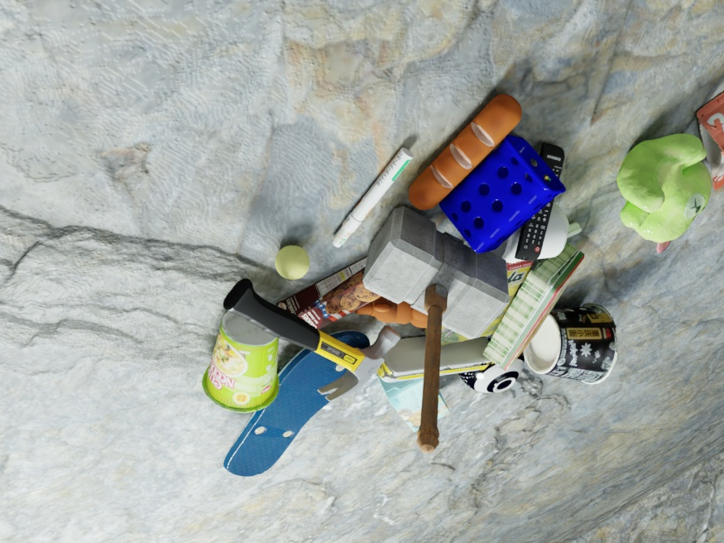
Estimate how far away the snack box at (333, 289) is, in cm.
97.5
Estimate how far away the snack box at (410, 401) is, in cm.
127.2
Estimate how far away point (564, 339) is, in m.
1.21
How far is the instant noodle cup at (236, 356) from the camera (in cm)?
94.9
